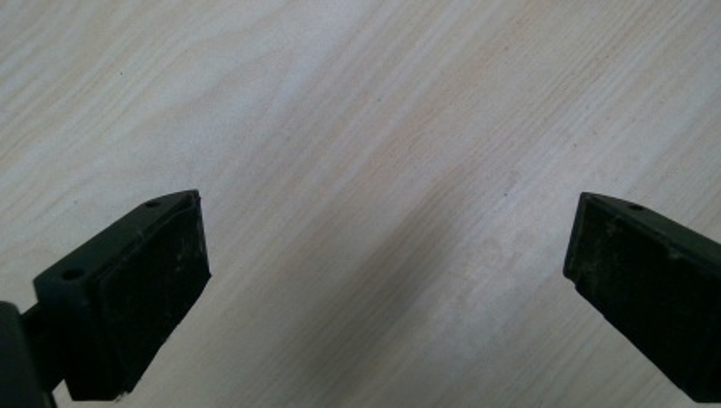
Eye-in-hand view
Is distance camera to the spot at [414, 198] smaller than 300 mm? Write 1 for yes and 0 for no.
1
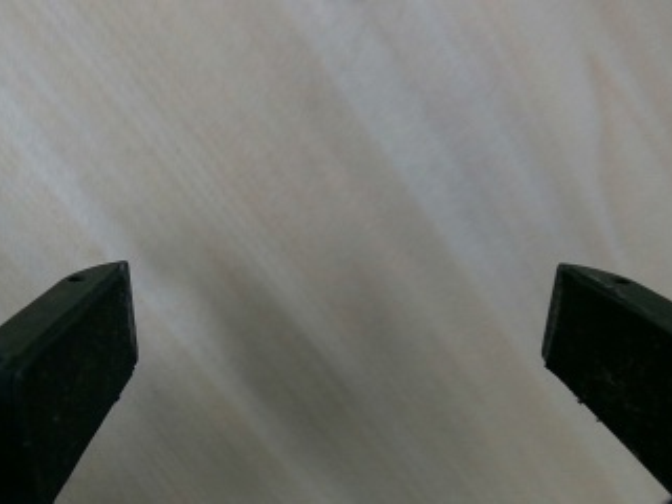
Is distance camera to the spot at [425, 355] smaller than 300 mm? Write 1 for yes and 0 for no.
1
